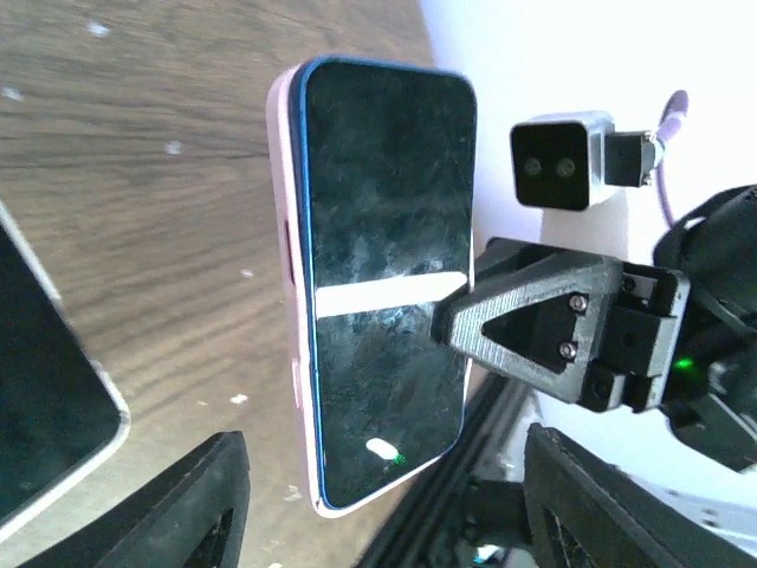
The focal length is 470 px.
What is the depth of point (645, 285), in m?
0.20
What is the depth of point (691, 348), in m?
0.27
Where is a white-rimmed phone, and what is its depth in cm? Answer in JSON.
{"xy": [371, 139], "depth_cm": 13.8}
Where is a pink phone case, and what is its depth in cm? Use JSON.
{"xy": [277, 105], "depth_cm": 12.4}
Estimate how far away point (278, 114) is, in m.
0.12
